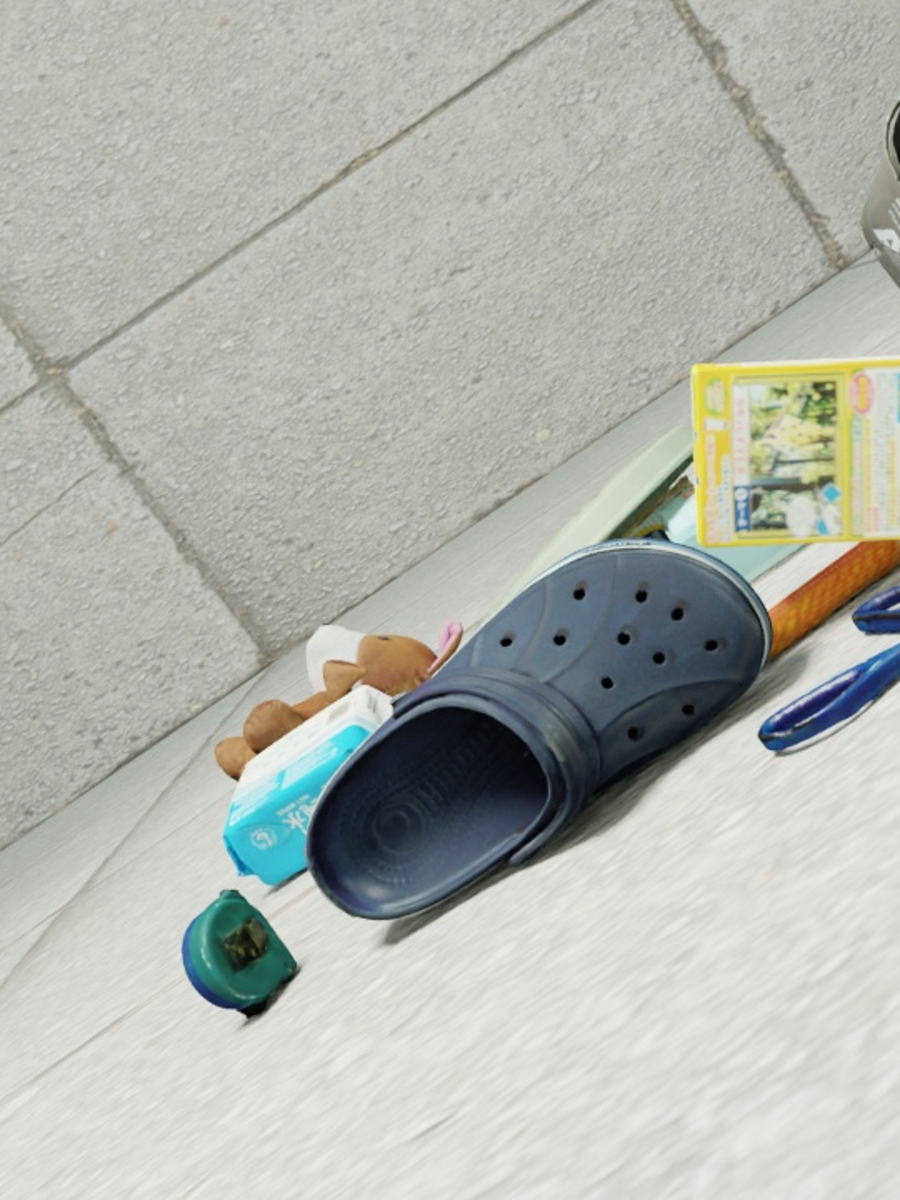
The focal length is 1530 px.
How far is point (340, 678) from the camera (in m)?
1.114
